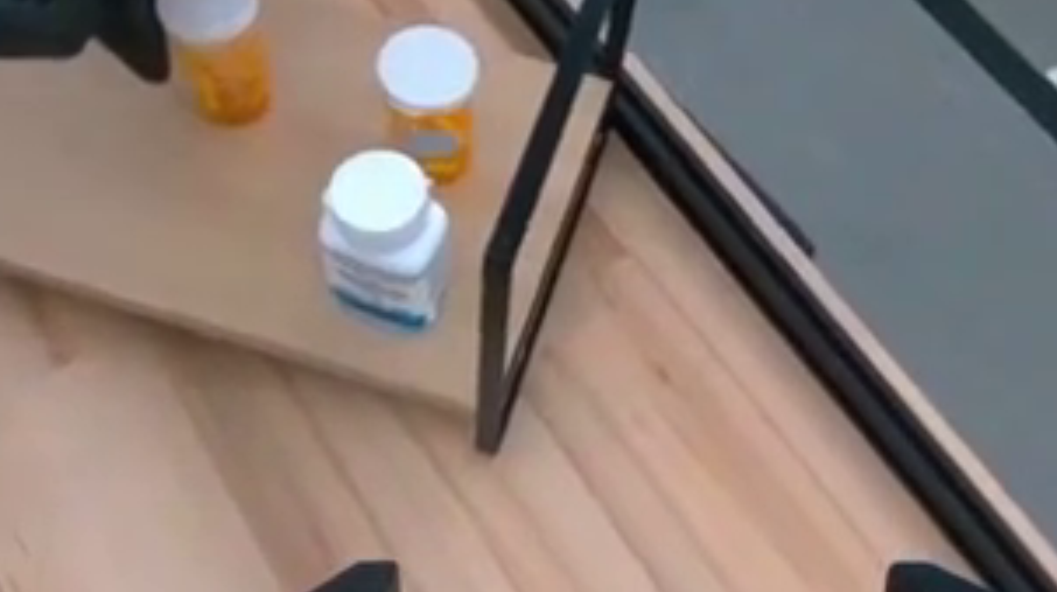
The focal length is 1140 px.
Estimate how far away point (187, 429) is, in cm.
54.5
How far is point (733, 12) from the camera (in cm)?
179.5
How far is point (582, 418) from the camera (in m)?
0.561
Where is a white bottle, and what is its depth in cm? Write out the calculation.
Location: (383, 232)
Opposite edges: (320, 241), (446, 241)
Size in the image = 446 - 320 = 126 px
Real size: about 5.2 cm
Distance = focal length * real size / size in the image = 1140 * 5.2 / 126 = 47.0 cm
